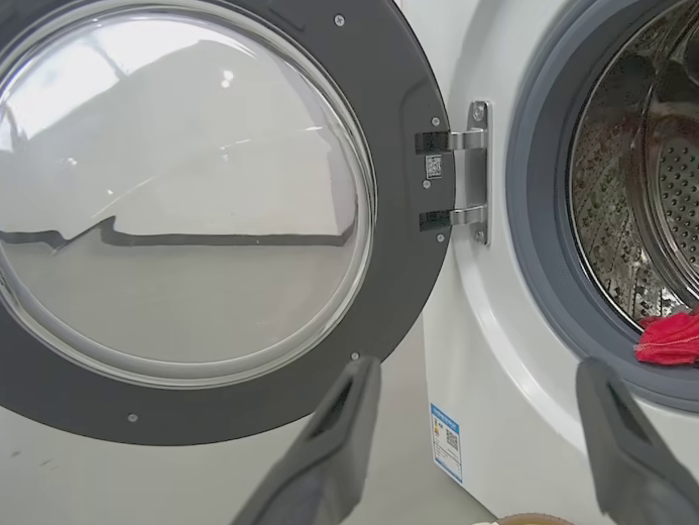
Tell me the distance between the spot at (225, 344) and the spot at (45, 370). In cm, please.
13.0 centimetres.
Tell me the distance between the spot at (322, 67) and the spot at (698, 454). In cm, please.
43.7 centimetres.
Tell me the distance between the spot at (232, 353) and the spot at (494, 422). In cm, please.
30.6 centimetres.
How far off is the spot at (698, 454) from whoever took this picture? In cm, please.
34.0 centimetres.
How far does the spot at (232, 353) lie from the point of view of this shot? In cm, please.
47.9 centimetres.
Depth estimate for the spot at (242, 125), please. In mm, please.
417 millimetres.
